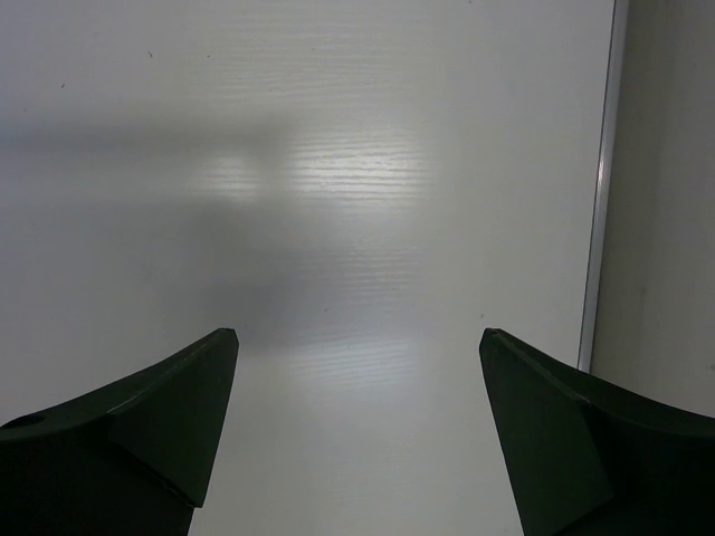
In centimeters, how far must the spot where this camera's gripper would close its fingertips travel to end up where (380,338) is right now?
15.9

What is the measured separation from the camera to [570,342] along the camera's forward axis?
0.339 metres

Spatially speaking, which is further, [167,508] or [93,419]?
[167,508]

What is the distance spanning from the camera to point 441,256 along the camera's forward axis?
30.1 centimetres

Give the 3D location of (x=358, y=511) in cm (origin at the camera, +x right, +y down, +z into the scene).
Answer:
(-0.6, 18.4, 33.6)

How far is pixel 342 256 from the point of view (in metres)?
0.287

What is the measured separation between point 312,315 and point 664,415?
0.771ft

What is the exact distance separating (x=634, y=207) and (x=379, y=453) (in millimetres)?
269

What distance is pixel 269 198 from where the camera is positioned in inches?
10.60

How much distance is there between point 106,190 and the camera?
0.250 metres

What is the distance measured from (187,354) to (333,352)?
190 mm

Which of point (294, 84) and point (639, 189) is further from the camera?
point (639, 189)

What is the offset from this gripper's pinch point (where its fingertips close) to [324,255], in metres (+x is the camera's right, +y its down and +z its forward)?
(-0.024, -0.033, 0.135)

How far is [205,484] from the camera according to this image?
4.67 inches

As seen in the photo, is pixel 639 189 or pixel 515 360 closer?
pixel 515 360

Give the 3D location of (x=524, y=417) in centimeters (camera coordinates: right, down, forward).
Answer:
(4.0, 3.6, 10.9)

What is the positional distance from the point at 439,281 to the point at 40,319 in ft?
0.818

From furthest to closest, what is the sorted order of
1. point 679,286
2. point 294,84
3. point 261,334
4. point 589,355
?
point 589,355 → point 679,286 → point 261,334 → point 294,84

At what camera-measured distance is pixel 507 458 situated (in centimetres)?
12.3

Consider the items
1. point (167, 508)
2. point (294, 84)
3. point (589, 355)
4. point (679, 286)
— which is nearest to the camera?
point (167, 508)

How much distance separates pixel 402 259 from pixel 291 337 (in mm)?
91

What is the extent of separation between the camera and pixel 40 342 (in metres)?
0.261

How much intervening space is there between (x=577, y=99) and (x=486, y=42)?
7.6cm

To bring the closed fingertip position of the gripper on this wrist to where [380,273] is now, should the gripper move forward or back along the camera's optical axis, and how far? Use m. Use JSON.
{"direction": "forward", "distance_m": 0.146}

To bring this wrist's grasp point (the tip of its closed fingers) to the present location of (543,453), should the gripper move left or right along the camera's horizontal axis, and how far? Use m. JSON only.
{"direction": "right", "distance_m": 0.043}

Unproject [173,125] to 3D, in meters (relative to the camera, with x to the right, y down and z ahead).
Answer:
(-0.110, -0.084, 0.249)

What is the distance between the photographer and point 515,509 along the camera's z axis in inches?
14.48
